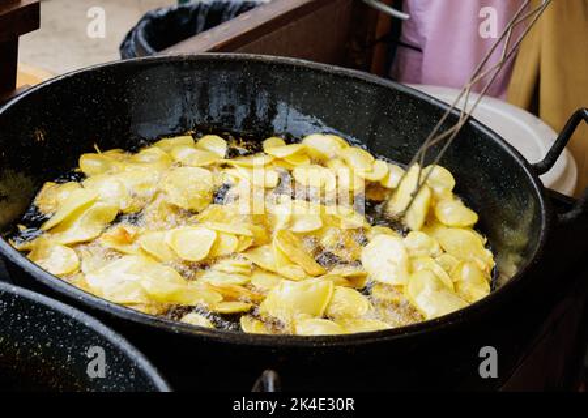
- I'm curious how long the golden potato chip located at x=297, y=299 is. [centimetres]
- Measured along its longest side, the golden potato chip located at x=297, y=299 is about 7.1cm.
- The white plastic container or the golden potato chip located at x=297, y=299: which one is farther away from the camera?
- Measured from the camera, the farther of the white plastic container and the golden potato chip located at x=297, y=299 is the white plastic container.
